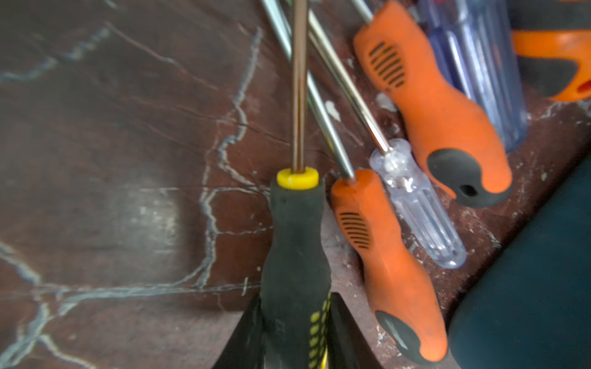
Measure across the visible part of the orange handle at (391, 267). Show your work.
Real size ≈ 2.2 cm
Opposite edges: (364, 279), (414, 259)
Apparent size = √((414 − 364)² + (279 − 259)²) = 54 px
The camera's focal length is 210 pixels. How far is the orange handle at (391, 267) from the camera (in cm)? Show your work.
Depth = focal length × real size / apparent size = 210 × 2.2 / 54 = 8.6 cm
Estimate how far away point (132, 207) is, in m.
0.071
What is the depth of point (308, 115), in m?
0.076
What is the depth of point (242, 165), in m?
0.076
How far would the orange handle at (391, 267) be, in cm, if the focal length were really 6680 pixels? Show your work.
Depth = focal length × real size / apparent size = 6680 × 2.2 / 54 = 272.1 cm
